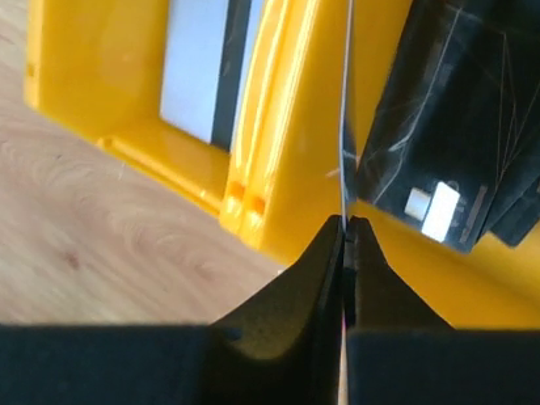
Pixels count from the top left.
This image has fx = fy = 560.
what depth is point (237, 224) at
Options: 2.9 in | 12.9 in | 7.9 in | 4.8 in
7.9 in
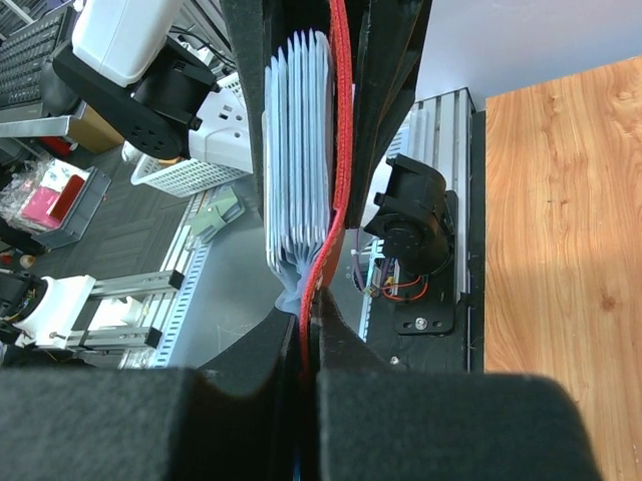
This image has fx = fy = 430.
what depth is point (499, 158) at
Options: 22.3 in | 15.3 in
22.3 in
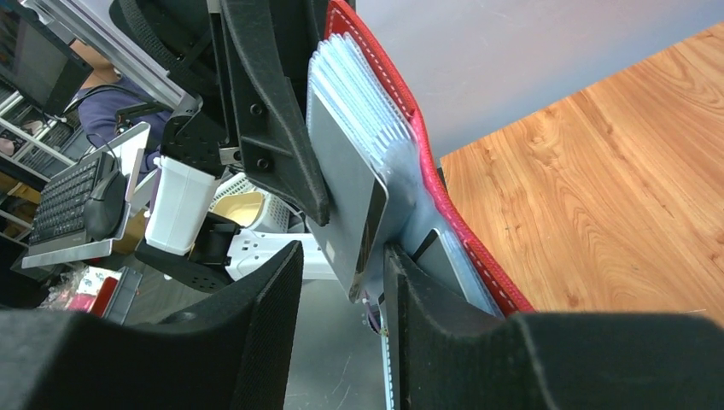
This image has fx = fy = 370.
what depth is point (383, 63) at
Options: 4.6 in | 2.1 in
4.6 in
